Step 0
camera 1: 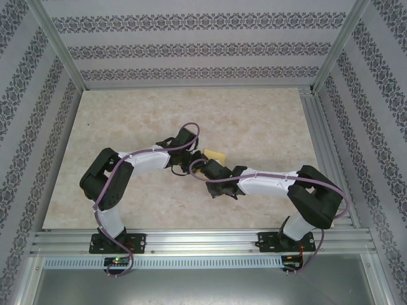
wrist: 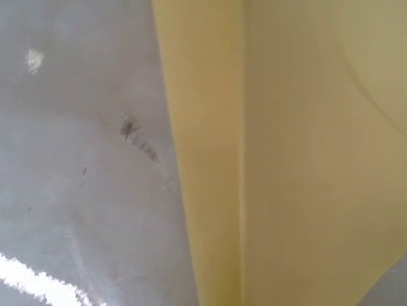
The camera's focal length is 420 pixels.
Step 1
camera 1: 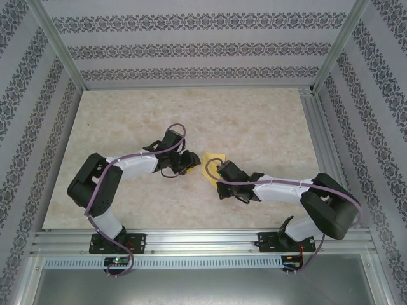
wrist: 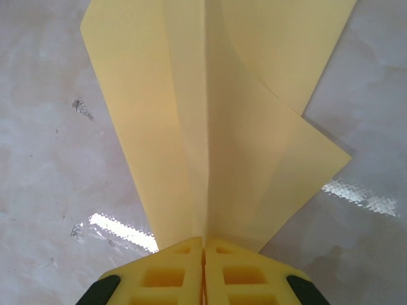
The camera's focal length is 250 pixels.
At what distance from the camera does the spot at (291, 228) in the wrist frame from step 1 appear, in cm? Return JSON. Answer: {"result_cm": 9.1}
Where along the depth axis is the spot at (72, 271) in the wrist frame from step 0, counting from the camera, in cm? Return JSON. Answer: {"result_cm": 10.8}
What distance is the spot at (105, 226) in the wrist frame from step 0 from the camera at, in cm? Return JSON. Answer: {"result_cm": 10.7}
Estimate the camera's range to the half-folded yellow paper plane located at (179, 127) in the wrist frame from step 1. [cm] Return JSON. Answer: {"result_cm": 10.1}
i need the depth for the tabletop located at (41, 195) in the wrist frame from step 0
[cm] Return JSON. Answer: {"result_cm": 10.9}
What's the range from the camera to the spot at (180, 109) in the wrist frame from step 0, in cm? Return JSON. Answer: {"result_cm": 10.4}
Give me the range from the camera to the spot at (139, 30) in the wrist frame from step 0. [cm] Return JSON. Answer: {"result_cm": 10.7}
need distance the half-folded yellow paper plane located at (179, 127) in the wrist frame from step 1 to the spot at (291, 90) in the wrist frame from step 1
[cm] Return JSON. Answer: {"result_cm": 4.5}
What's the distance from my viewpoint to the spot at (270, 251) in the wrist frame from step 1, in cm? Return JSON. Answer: {"result_cm": 9.3}
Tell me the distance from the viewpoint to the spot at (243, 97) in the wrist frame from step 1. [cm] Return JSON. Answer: {"result_cm": 9.5}
